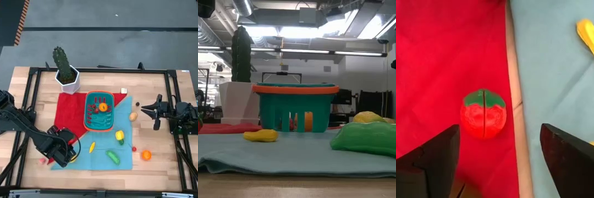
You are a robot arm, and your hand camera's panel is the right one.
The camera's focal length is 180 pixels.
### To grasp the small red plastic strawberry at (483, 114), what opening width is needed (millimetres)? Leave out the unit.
40

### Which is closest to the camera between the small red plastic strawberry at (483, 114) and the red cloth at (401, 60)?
small red plastic strawberry

